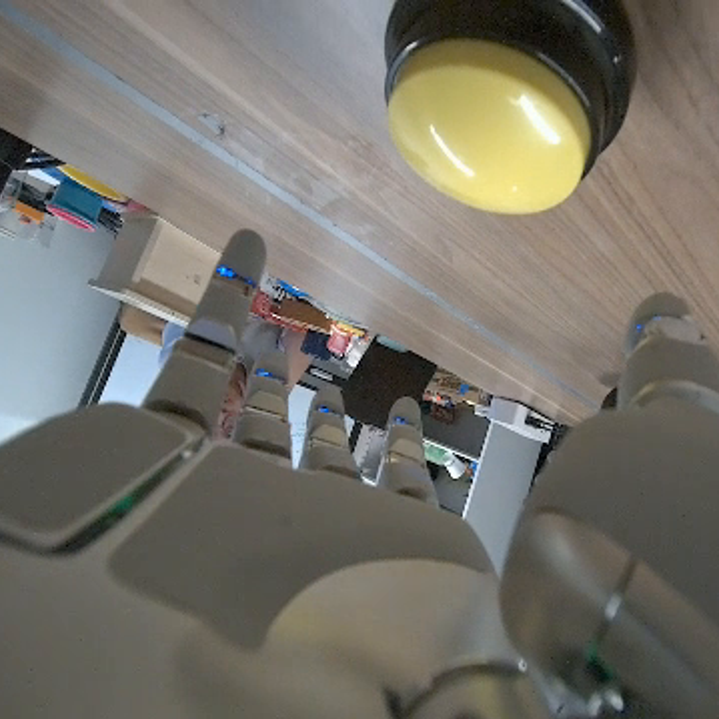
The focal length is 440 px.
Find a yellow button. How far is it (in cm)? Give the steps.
Pixel: (487, 121)
Edges: (394, 90), (585, 162)
Apparent span = sqrt((585 - 394)^2 + (162 - 90)^2) = 204 px
Real span ≈ 6.5 cm
Distance = focal length * real span / apparent span = 440 * 6.5 / 204 = 14.0 cm
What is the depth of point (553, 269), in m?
0.298
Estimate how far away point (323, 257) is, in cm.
44.7
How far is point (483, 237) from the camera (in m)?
0.289
